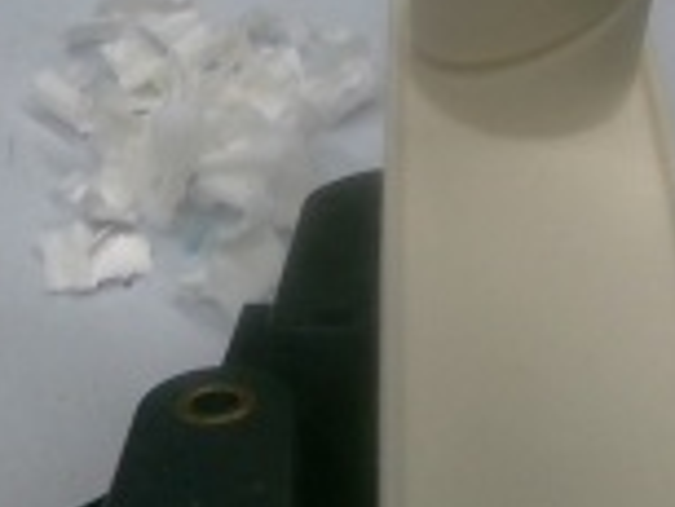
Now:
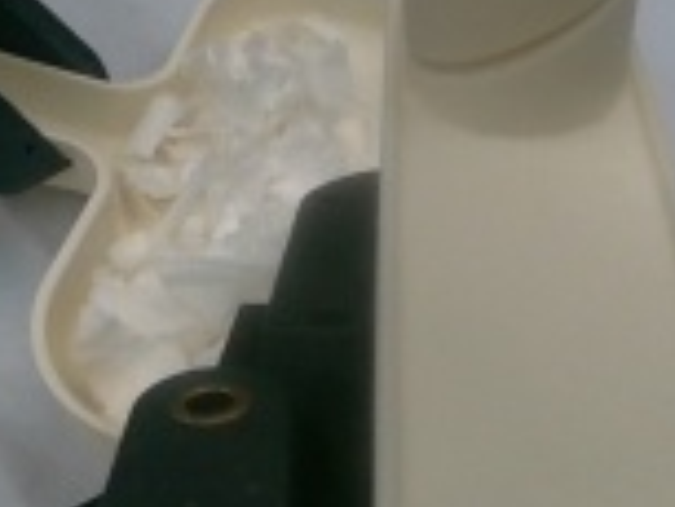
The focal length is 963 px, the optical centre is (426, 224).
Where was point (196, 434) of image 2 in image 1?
on the gripper
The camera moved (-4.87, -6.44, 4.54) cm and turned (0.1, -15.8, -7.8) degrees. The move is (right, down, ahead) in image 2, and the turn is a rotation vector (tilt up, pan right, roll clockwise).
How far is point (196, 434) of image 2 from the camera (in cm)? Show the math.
Same point in image 1: it moves with the camera, so can't triangulate
Depth ~ 6.9 cm
